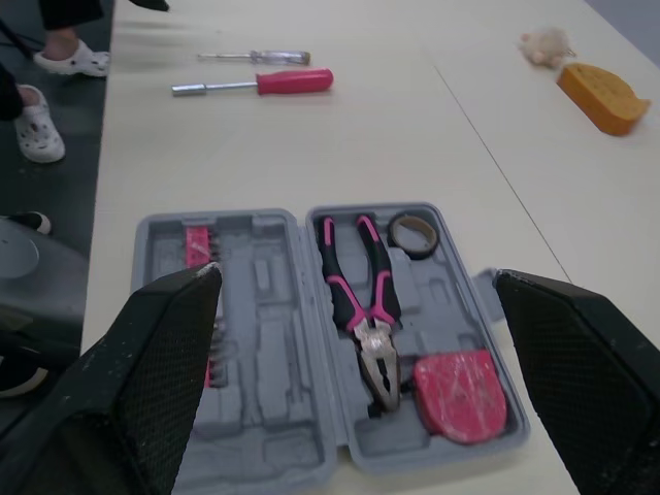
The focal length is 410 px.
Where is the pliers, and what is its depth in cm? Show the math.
Location: (369, 327)
Opposite edges: (333, 319), (399, 305)
Span in pixels = √((399 - 333)² + (319 - 305)²) = 67 px
Real span ≈ 5.0 cm
Distance from the camera = focal length × real span / span in pixels = 410 × 5.0 / 67 = 30.6 cm
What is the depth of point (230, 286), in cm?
29.5
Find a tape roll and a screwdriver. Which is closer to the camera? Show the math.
Tape roll: pixel (410, 234), depth ≈ 34.8 cm
Screwdriver: pixel (317, 79), depth ≈ 44.2 cm
Compare the depths: 34.8 < 44.2
Closer: tape roll
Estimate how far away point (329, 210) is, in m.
0.335
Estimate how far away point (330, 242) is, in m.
0.316
